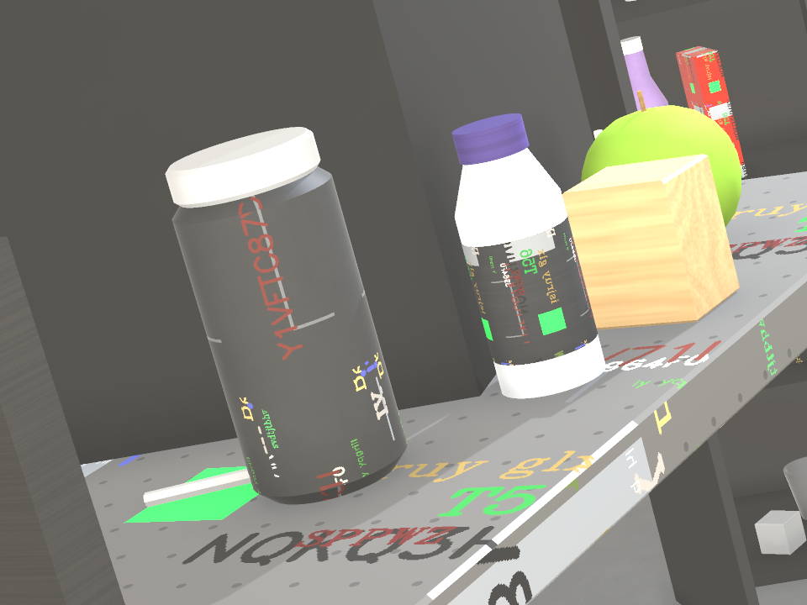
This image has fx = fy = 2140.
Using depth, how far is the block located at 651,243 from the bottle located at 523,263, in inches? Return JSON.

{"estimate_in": 3.3}

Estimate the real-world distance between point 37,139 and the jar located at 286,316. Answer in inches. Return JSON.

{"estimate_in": 7.5}

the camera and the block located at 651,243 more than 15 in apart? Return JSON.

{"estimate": true}

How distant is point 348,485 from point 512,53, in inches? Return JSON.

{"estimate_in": 12.2}

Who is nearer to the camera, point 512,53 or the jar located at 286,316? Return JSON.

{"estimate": "jar located at 286,316"}

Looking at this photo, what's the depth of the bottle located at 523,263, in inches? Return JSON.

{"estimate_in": 34.7}

